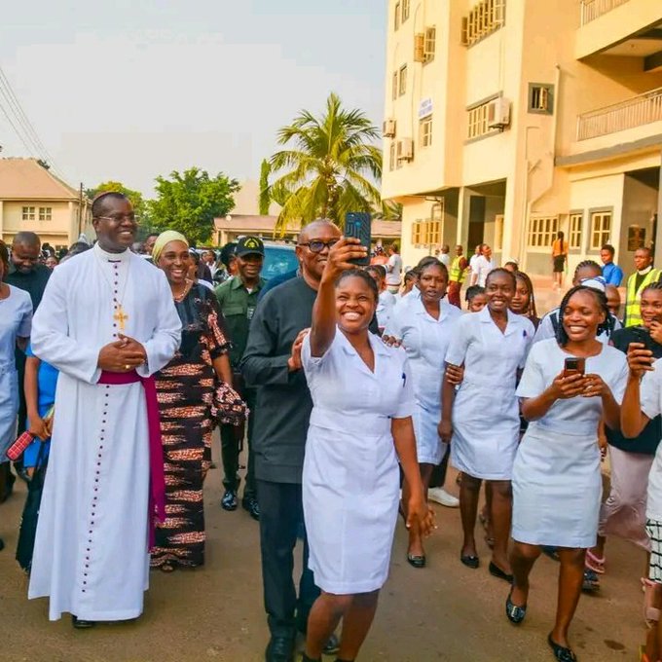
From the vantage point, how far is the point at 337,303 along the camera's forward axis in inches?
125

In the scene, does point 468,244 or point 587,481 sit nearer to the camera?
point 587,481

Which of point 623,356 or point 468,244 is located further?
point 468,244

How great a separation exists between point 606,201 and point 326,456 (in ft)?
60.7

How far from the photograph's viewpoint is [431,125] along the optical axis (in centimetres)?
2684

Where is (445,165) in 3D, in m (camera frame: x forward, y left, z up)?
(25.67, -3.71, 5.35)

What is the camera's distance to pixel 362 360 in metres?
3.19

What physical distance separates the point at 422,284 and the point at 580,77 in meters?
18.6

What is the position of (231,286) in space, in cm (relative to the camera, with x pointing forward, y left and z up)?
(656, 83, 37)

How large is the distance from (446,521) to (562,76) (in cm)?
1863

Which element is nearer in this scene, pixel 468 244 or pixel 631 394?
pixel 631 394

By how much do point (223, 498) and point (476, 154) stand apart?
809 inches

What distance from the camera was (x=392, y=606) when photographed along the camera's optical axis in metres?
4.36

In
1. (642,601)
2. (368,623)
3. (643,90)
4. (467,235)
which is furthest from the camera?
(467,235)

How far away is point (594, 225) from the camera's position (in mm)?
20469

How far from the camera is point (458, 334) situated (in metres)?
5.06

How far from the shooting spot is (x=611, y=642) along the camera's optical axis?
403cm

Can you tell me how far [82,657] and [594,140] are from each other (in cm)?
1982

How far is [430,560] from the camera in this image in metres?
5.08

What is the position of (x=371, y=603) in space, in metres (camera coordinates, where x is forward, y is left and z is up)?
(3.22, -0.16, -1.11)

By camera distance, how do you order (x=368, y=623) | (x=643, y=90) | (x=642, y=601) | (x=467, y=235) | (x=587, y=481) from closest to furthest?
(x=368, y=623)
(x=587, y=481)
(x=642, y=601)
(x=643, y=90)
(x=467, y=235)

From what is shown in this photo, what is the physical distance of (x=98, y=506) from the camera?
3936 millimetres

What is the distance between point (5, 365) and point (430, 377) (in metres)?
2.83
